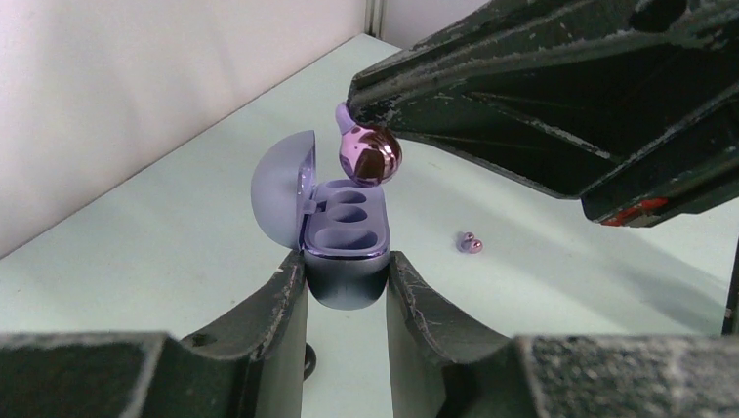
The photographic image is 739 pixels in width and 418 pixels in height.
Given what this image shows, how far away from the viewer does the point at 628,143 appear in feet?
0.39

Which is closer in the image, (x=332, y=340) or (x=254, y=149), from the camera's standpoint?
(x=332, y=340)

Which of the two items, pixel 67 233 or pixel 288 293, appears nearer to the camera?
pixel 288 293

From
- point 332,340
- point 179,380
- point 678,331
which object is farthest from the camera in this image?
point 678,331

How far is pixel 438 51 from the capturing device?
0.385 ft

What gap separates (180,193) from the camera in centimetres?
55.3

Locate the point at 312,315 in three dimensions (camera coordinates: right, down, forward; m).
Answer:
(-0.012, 0.023, 0.090)

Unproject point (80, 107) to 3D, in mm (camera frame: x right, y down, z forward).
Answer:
(-338, -118, 475)

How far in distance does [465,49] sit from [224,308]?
1.362 feet

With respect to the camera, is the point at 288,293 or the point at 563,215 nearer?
the point at 288,293

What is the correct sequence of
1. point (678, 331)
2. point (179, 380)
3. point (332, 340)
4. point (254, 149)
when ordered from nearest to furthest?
point (179, 380), point (332, 340), point (678, 331), point (254, 149)

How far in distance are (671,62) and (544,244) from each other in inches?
18.56

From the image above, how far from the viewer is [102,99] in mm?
490

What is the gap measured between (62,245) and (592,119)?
1.874 ft

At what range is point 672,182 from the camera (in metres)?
0.11

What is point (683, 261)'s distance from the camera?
545 millimetres

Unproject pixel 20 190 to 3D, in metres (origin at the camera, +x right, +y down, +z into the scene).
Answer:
(-0.398, -0.021, 0.462)

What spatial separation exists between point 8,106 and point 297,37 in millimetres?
438

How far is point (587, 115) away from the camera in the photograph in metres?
0.12

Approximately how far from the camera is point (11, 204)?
46.0cm

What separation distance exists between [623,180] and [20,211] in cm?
59.3

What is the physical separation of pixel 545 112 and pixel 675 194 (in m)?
0.04

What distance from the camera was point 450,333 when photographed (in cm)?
7.9
